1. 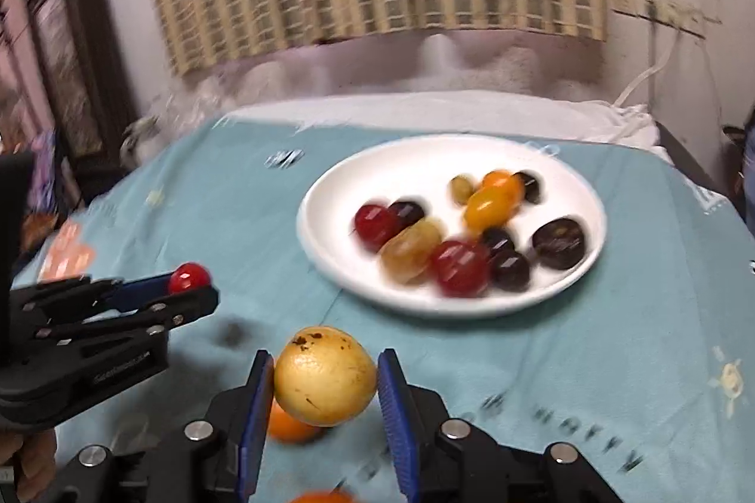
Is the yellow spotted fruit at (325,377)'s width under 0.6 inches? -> No
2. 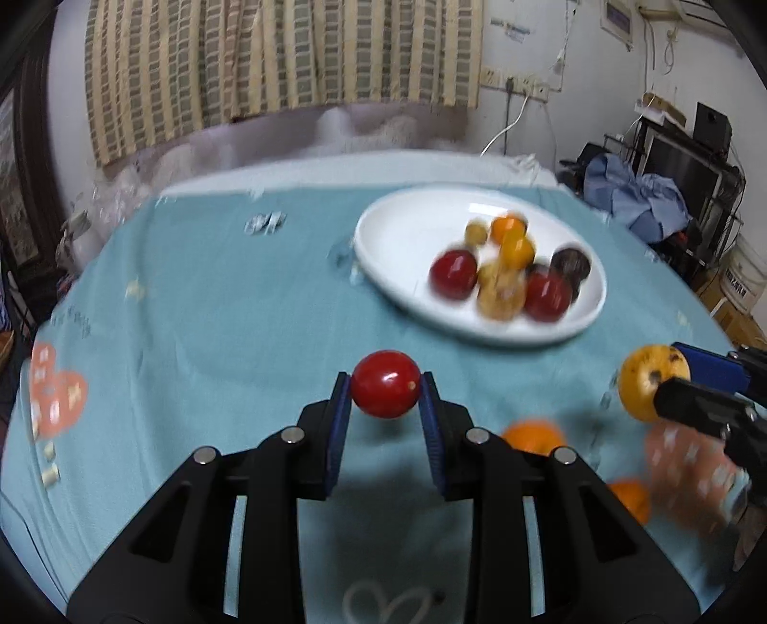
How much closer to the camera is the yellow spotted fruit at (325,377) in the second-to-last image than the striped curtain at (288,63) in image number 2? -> 19 inches
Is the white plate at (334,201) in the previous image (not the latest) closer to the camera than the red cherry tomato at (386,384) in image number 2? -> No
